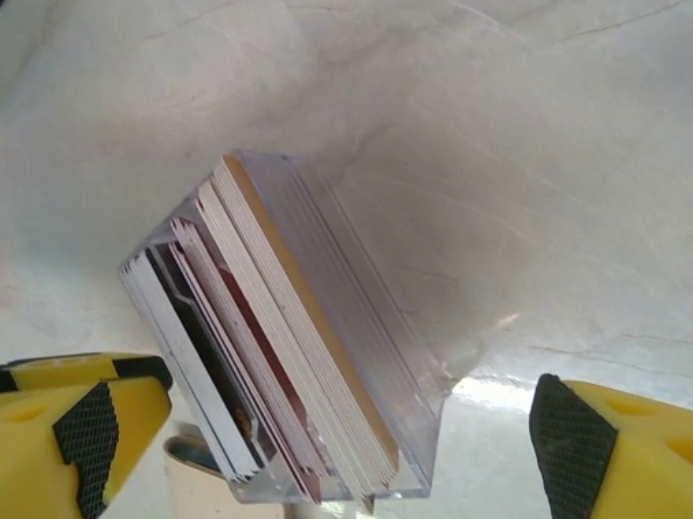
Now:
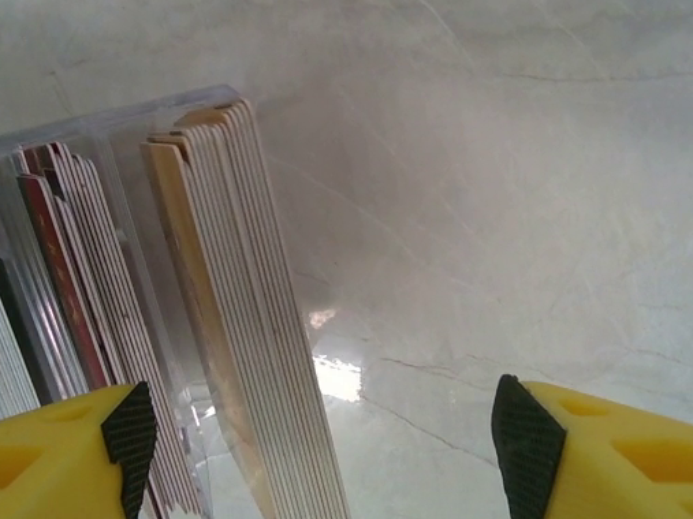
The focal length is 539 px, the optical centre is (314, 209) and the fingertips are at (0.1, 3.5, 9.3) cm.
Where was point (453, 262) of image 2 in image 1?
[572, 238]
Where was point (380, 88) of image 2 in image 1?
[449, 93]
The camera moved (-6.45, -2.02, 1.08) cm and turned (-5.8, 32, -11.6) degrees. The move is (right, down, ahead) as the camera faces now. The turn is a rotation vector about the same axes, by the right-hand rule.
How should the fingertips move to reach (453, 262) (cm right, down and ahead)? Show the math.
Same point in image 1: (572, 238)
Lens distortion: small
With the camera's turn undone = (572, 238) rotated by (5.8, -32, 11.6) degrees = (250, 199)
Disparity in x = 250 - 453 = -203 px
Pixels from centre = 250 - 314 = -64 px
Depth = (focal length * move right - pixels from centre * move ahead) / disparity = (539 * (-6.45) - (-64) * 1.08) / (-203) = (-3476.55 - (-69.12)) / (-203) = -3407.43 / (-203) = 16.8 cm
Right of the camera = (x - centre x) * depth / focal length = (453 - 314) * 16.8 / 539 = 4.3 cm
Down from the camera = (y - centre y) * depth / focal length = (262 - 209) * 16.8 / 539 = 1.7 cm
Offset = (right, down, depth) - fingertips = (4.3, 1.7, 16.8) - (0.1, 3.5, 9.3) = (4.2, -1.8, 7.5) cm
Between the fingers? no
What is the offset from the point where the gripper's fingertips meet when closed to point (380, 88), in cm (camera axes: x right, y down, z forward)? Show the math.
Same point in image 1: (449, 93)
Lens distortion: small
With the camera's turn undone = (449, 93) rotated by (5.8, -32, 11.6) degrees = (169, 32)
Disparity in x = 169 - 380 = -211 px
Pixels from centre = 169 - 314 = -145 px
Depth = (focal length * move right - pixels from centre * move ahead) / disparity = (539 * (-6.45) - (-145) * 1.08) / (-211) = (-3476.55 - (-156.6)) / (-211) = -3319.95 / (-211) = 15.7 cm
Right of the camera = (x - centre x) * depth / focal length = (380 - 314) * 15.7 / 539 = 1.9 cm
Down from the camera = (y - centre y) * depth / focal length = (88 - 209) * 15.7 / 539 = -3.5 cm
Offset = (right, down, depth) - fingertips = (1.9, -3.5, 15.7) - (0.1, 3.5, 9.3) = (1.8, -7.0, 6.4) cm
Between the fingers? no
